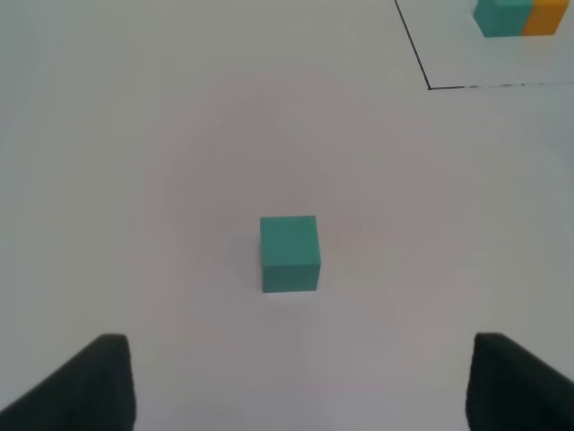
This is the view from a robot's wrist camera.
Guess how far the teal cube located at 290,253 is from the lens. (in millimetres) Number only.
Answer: 331
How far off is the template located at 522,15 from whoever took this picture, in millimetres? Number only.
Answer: 519
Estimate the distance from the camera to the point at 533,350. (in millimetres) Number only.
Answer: 336
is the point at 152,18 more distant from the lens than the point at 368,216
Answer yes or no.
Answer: Yes.
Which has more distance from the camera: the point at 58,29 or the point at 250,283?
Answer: point at 58,29
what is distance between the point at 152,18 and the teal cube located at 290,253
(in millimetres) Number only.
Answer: 320
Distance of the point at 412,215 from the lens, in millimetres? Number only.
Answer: 396
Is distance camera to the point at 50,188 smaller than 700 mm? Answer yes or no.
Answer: Yes.
